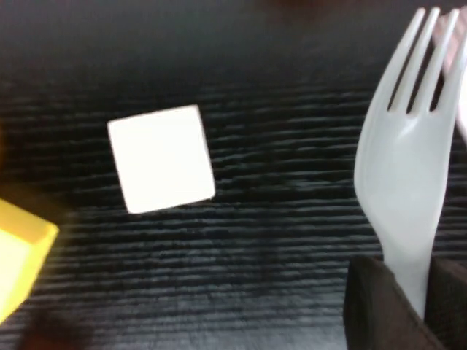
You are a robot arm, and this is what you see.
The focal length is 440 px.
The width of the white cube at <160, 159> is 37 millimetres.
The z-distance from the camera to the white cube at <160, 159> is 176 millimetres.
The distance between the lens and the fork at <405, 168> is 121 millimetres.
